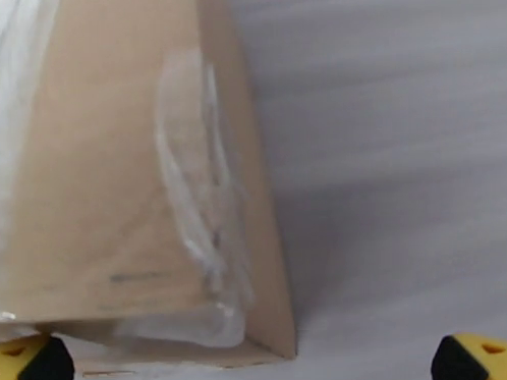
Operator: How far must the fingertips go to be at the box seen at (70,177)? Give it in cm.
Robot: Roughly 6.1 cm.
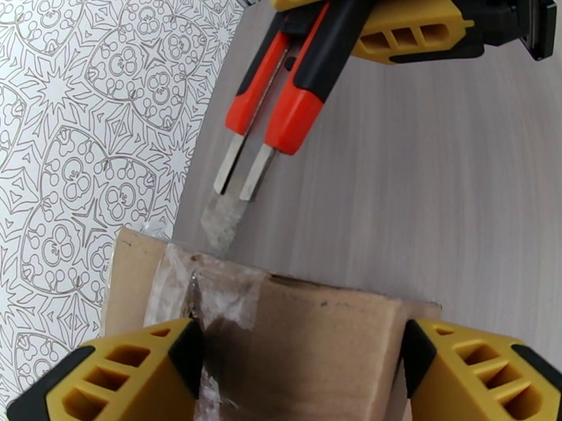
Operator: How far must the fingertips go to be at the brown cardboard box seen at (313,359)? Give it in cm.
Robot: Roughly 1.5 cm.
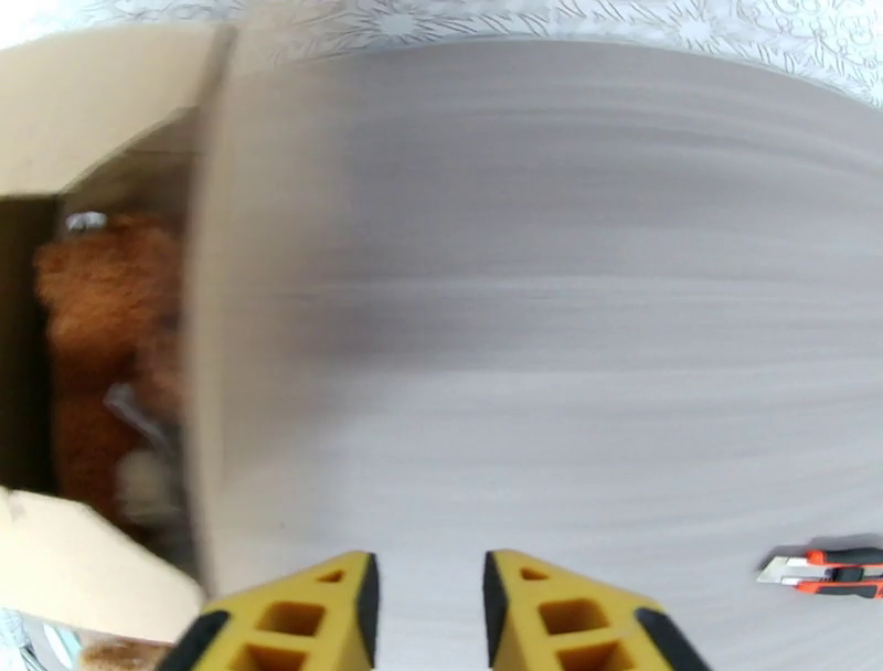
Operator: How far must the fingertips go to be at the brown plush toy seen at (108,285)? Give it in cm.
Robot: Roughly 17.7 cm.
